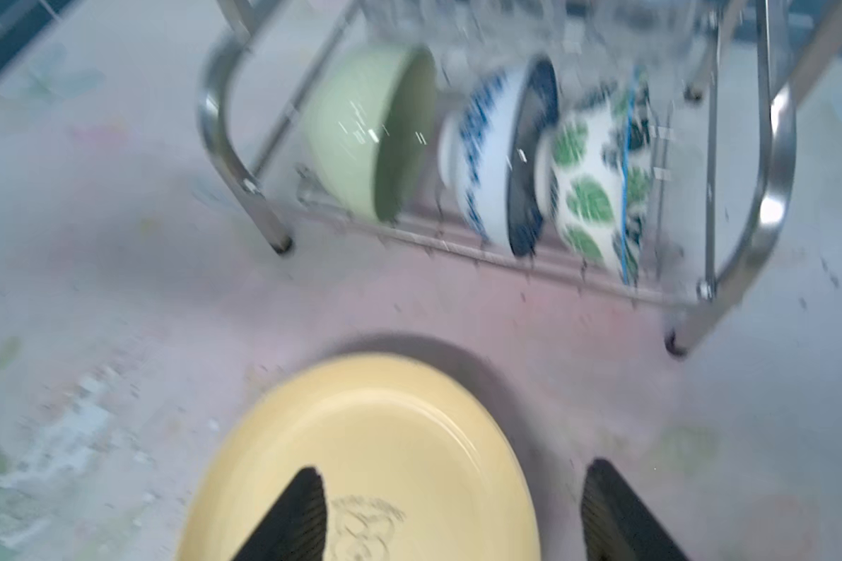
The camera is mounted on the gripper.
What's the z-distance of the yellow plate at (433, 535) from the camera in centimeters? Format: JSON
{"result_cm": 28.0}

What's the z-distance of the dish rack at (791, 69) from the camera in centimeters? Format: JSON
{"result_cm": 23.0}

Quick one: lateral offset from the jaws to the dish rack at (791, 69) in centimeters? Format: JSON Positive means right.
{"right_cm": 16.8}

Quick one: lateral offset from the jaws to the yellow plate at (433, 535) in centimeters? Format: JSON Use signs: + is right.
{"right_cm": -0.7}

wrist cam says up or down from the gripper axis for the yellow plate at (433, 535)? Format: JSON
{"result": "down"}

